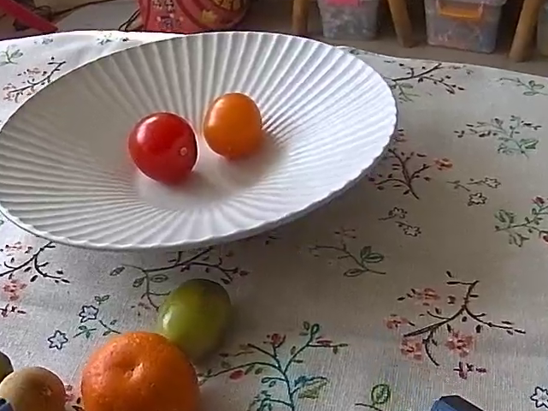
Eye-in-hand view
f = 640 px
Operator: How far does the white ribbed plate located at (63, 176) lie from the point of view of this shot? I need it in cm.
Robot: 31.9cm
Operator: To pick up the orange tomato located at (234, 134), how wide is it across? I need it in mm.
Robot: 31mm
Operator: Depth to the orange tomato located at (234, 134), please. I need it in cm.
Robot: 33.0cm
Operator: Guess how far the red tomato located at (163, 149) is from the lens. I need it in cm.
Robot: 31.5cm
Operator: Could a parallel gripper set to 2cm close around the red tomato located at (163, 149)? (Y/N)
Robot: N
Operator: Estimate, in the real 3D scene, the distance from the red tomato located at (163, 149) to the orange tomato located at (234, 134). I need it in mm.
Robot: 40mm
